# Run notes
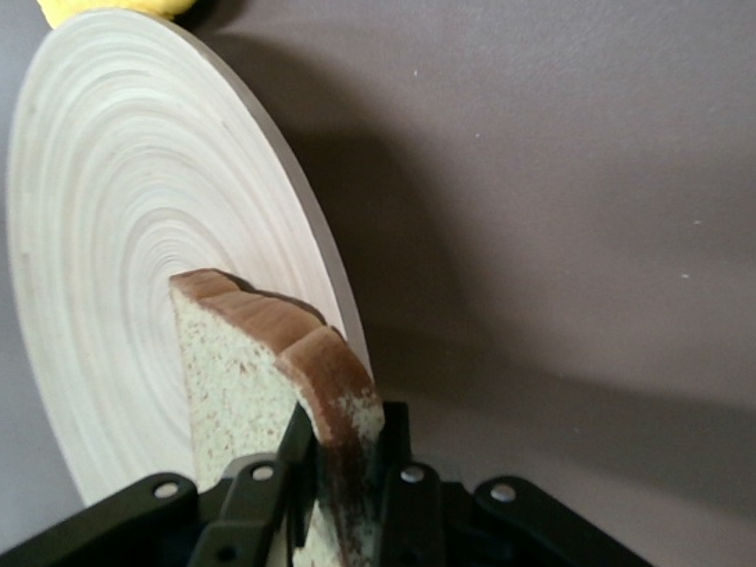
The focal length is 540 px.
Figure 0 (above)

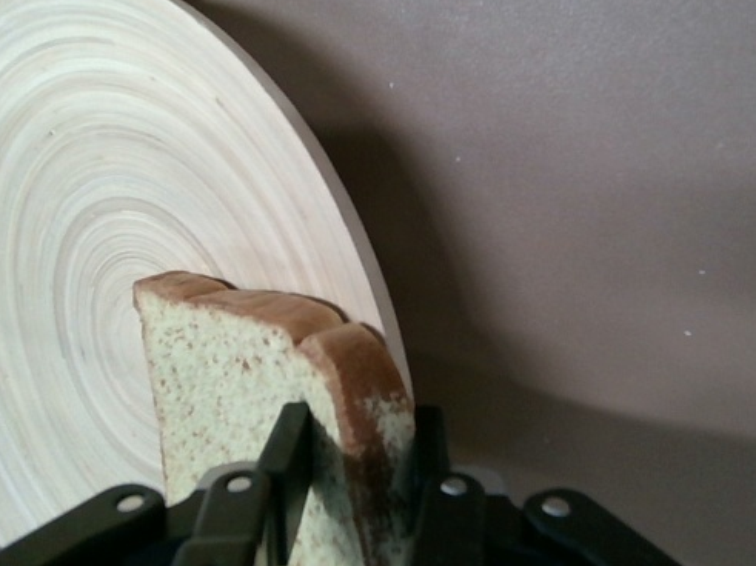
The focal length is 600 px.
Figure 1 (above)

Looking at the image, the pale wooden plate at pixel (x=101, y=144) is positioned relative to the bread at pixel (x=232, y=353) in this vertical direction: up.
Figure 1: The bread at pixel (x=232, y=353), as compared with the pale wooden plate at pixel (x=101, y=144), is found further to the right in the image.
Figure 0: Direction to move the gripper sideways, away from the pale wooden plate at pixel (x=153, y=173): right.
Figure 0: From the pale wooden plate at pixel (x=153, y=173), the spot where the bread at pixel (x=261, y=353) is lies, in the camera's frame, 6.6 cm to the right, 6.6 cm down and 7.2 cm back.
